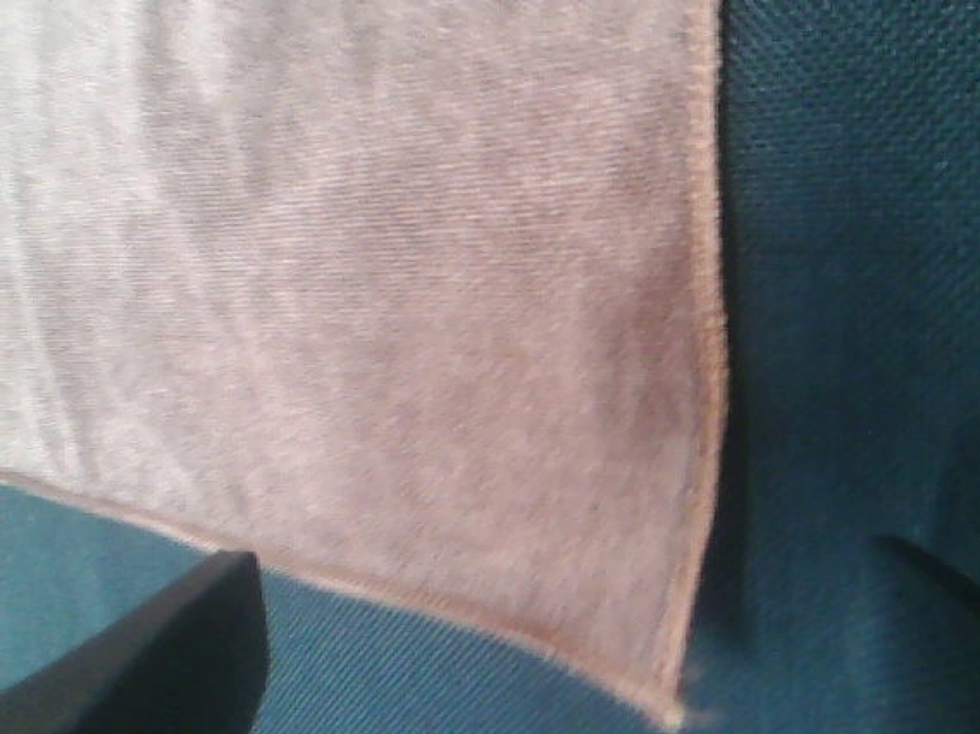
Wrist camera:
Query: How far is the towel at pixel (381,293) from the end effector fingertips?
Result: 9.8 cm.
